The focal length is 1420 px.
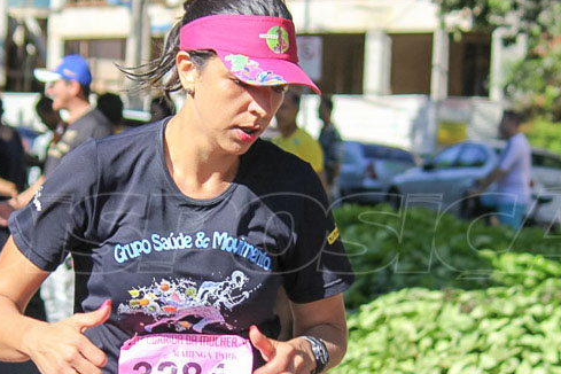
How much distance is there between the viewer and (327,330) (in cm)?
313

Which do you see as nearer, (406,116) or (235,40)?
(235,40)

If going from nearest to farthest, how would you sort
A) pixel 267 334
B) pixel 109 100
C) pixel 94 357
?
pixel 94 357, pixel 267 334, pixel 109 100

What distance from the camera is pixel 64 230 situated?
2.94 metres

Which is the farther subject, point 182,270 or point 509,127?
point 509,127

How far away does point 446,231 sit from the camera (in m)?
13.0

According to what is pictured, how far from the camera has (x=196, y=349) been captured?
9.37 feet

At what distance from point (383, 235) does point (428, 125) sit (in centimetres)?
3210

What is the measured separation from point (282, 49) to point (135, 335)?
66 centimetres

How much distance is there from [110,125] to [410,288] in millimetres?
3816

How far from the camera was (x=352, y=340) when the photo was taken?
10196mm

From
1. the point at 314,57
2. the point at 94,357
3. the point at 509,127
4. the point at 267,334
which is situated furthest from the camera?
the point at 314,57

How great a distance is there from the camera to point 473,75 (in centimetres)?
4597

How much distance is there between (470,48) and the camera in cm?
4570

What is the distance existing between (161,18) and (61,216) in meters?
51.5

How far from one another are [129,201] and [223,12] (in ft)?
1.45

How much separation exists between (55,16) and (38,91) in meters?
7.40

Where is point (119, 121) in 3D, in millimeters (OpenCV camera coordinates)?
(-1040, -427, 9184)

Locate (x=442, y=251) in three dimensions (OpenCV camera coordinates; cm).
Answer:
(135, 54, 1188)

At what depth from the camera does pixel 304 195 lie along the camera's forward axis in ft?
9.98

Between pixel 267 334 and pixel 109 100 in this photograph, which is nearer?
pixel 267 334

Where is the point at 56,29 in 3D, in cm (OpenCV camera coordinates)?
(-913, -644, 5793)

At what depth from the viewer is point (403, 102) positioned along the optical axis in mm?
44591
